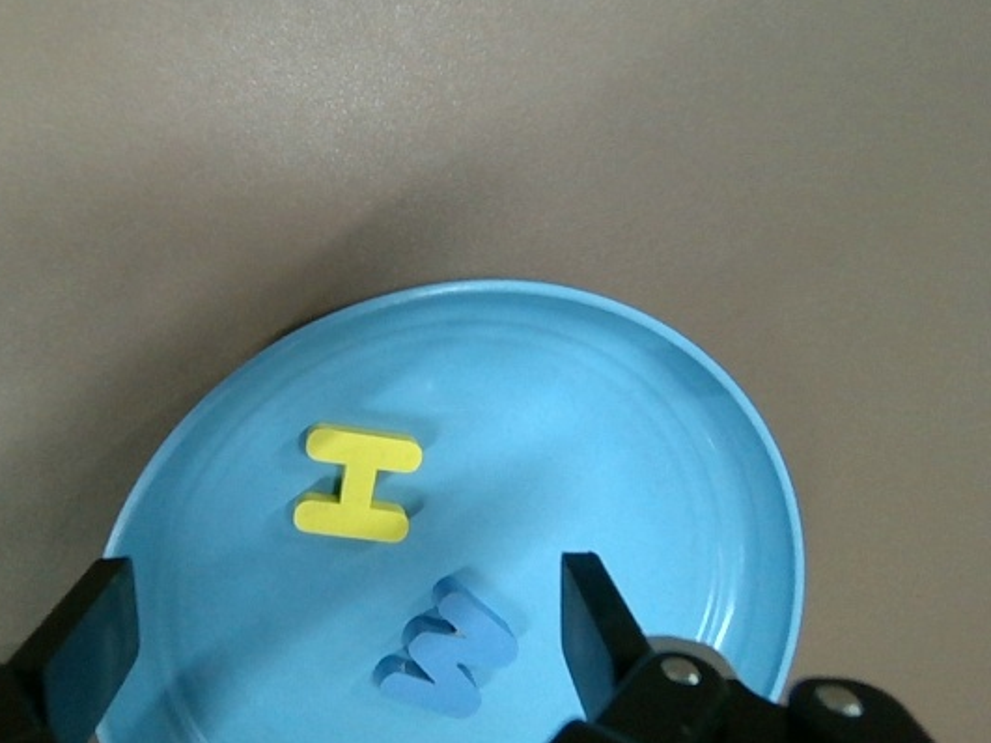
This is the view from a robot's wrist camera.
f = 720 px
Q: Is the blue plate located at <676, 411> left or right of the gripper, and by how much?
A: It comes to 92 mm right.
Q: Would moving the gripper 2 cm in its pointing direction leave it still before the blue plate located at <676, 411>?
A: yes
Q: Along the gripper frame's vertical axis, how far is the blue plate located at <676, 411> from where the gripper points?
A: Move the gripper 23 mm up.
